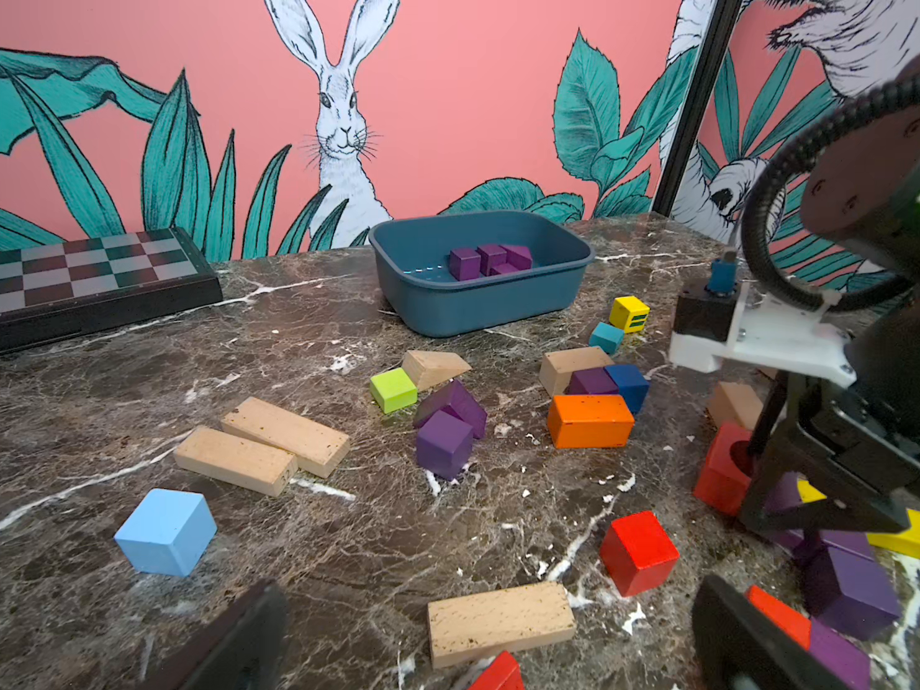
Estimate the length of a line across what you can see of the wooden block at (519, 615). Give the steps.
Physical span ≈ 7.3 cm
Endpoints: (430, 636), (568, 605)
Span in pixels = √((568 - 430)² + (636 - 605)²) = 141 px
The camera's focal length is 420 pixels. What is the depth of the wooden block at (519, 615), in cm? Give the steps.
Distance from the camera = focal length · physical span / span in pixels = 420 · 7.3 / 141 = 21.7 cm
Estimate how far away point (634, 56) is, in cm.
68.5
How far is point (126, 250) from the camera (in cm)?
43.7
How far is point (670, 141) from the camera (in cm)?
81.5
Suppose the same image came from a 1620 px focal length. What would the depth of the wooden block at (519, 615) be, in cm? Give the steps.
Distance from the camera = focal length · physical span / span in pixels = 1620 · 7.3 / 141 = 83.9 cm
